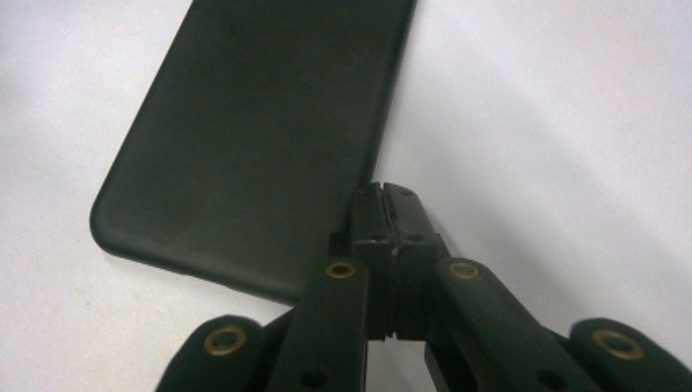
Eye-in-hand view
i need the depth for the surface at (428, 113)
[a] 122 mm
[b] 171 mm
[a]
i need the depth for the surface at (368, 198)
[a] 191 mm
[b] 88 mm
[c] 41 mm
[b]
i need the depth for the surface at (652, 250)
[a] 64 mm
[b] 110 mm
[b]
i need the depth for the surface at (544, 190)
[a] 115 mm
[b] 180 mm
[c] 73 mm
[a]
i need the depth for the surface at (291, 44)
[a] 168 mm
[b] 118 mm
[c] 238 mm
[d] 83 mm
[b]
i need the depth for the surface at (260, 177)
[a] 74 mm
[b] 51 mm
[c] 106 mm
[c]
